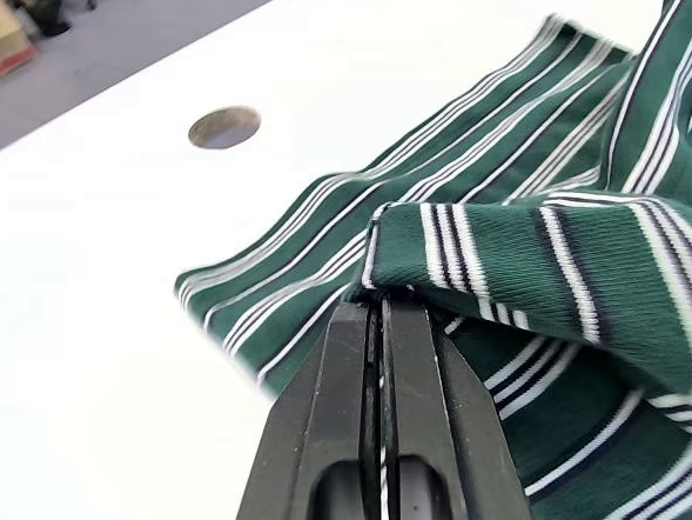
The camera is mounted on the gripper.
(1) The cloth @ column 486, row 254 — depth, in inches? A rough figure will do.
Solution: About 3 in from the camera.
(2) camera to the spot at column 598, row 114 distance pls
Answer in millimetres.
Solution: That's 219 mm.
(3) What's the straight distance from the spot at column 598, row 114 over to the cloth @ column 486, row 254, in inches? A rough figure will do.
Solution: It comes to 8 in.
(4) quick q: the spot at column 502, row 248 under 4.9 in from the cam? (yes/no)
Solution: Yes.
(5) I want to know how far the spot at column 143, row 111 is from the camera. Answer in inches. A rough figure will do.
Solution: Roughly 13 in.
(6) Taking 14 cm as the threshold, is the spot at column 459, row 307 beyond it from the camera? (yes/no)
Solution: No.
